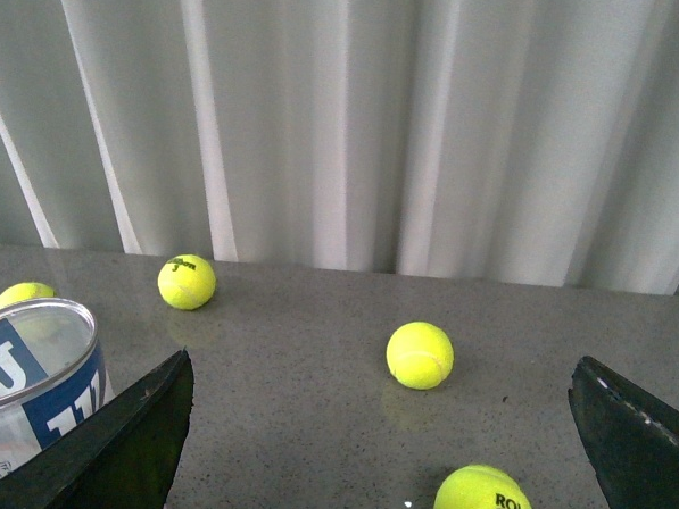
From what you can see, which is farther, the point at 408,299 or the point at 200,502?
the point at 408,299

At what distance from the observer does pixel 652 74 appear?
53.5cm

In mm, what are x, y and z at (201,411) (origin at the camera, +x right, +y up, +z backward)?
(-133, -153, -434)

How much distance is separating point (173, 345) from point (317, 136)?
0.311 meters

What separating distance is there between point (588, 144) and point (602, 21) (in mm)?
134

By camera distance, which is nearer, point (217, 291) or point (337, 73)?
point (337, 73)

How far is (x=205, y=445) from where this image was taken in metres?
0.399

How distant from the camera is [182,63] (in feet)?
1.833

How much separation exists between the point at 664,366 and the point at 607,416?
20.99 inches

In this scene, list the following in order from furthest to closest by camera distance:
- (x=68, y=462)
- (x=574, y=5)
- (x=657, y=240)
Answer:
(x=657, y=240) > (x=574, y=5) > (x=68, y=462)

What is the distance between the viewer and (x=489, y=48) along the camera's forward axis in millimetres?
512

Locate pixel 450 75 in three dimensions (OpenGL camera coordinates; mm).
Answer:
(126, 203, -516)

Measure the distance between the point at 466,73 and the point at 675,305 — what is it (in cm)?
42.6

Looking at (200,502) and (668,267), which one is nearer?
(200,502)

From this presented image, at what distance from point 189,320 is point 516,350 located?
39.4 cm

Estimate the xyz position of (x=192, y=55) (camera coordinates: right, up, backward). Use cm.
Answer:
(-17.1, 23.3, -53.0)

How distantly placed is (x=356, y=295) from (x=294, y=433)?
24.0 cm

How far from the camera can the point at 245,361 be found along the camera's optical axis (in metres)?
0.495

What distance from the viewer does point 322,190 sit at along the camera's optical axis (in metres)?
0.620

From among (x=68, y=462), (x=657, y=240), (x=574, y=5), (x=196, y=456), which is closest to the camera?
(x=68, y=462)

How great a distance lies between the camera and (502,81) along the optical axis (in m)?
0.537

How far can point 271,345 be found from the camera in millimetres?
519

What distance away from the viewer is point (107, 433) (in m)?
0.071
